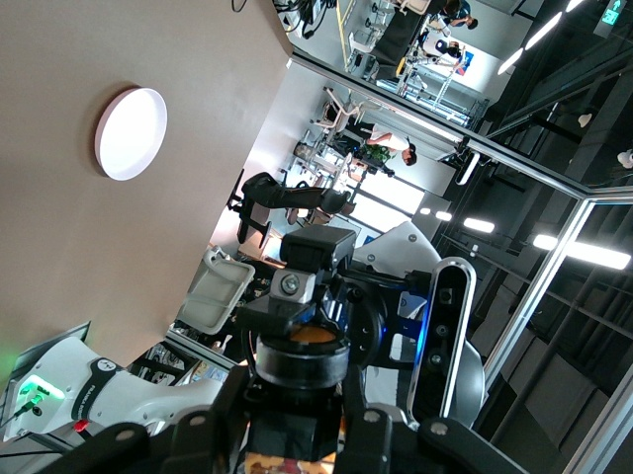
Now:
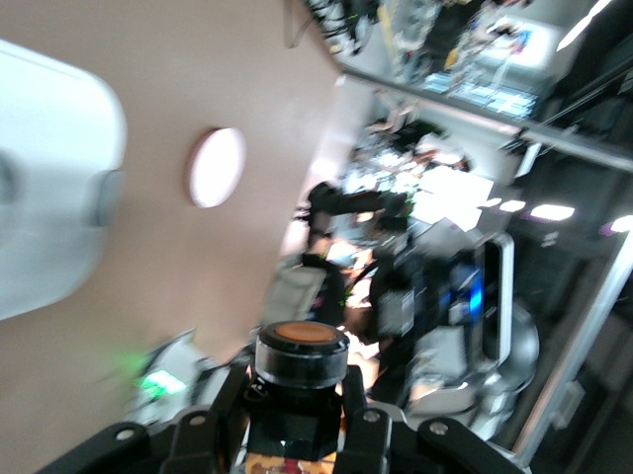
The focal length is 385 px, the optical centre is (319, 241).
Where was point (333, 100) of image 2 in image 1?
[280, 83]
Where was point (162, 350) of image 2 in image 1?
[47, 346]
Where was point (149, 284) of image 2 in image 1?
[31, 267]
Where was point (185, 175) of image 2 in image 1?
[91, 137]
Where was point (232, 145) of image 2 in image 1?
[156, 111]
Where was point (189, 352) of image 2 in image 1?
[83, 350]
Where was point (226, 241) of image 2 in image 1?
[141, 223]
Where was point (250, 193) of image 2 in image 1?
[176, 170]
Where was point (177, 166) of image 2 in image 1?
[78, 123]
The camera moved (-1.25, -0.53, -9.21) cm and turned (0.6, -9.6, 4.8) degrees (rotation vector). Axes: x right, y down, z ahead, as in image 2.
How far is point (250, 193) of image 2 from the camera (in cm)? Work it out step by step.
Same point in image 1: (176, 170)
Lens distortion: small
With the camera's turn undone = (176, 170) rotated by (-0.6, 9.6, -4.8) degrees = (241, 186)
Shift in x = 241 − 250 = -9 px, too small to triangulate
Estimated depth ≈ 114.3 cm
